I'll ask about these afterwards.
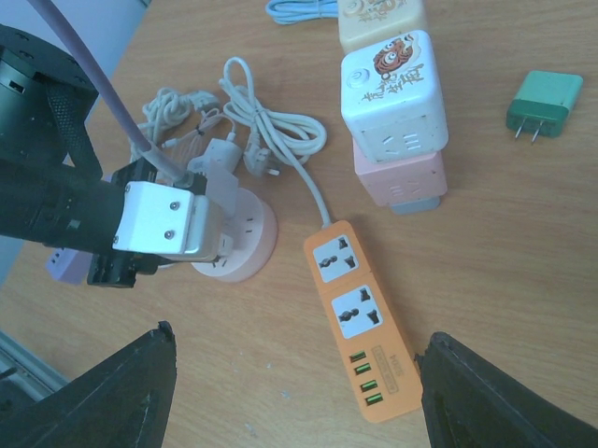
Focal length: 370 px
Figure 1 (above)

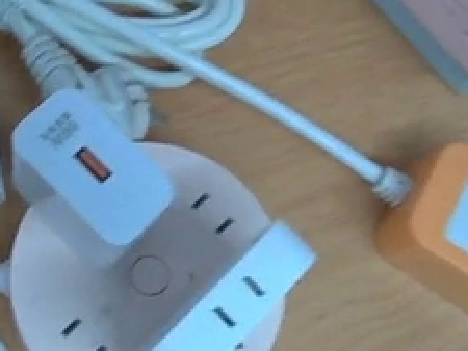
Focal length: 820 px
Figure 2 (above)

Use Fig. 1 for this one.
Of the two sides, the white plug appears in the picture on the right.
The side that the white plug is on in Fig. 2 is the left.
